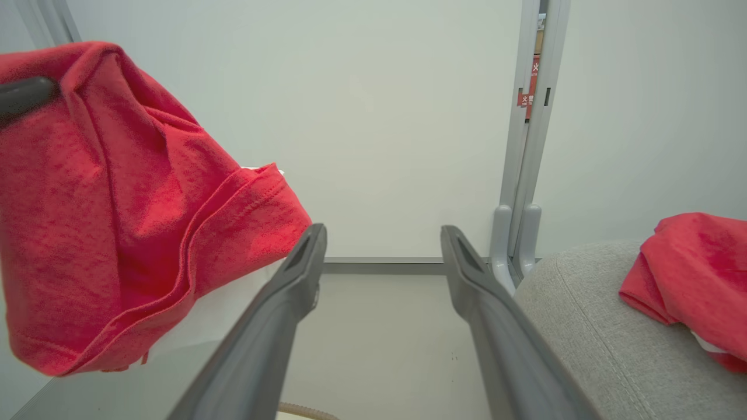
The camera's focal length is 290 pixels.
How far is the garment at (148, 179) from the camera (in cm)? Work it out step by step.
Physical size ≈ 15.1 cm
Endpoints: (137, 68), (164, 332)
Size in pixels = √((164 - 137)² + (332 - 68)²) = 265 px
Distance from the camera = focal length · physical size / size in pixels = 290 · 15.1 / 265 = 16.5 cm
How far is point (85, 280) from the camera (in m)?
0.142
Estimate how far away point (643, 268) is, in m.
0.265
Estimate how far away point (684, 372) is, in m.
0.208
